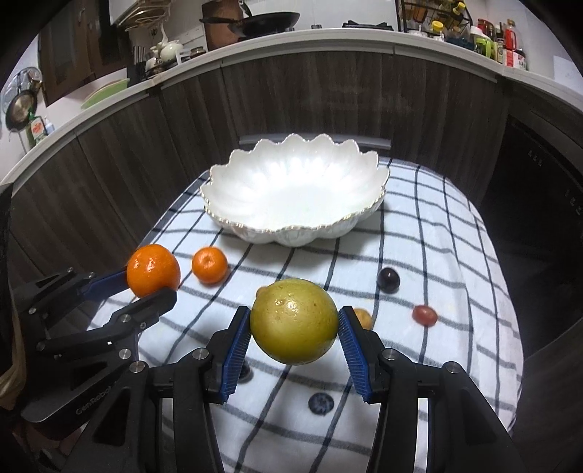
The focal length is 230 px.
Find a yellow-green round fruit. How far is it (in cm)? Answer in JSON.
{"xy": [294, 320], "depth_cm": 9.5}
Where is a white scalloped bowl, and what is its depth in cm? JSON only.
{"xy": [226, 189], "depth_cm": 36.0}
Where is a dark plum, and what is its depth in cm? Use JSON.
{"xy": [388, 280], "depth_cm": 22.7}
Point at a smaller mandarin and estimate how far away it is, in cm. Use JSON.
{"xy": [208, 264], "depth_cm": 25.6}
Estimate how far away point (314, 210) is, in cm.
34.0
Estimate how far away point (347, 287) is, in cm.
25.0
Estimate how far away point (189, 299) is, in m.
0.260
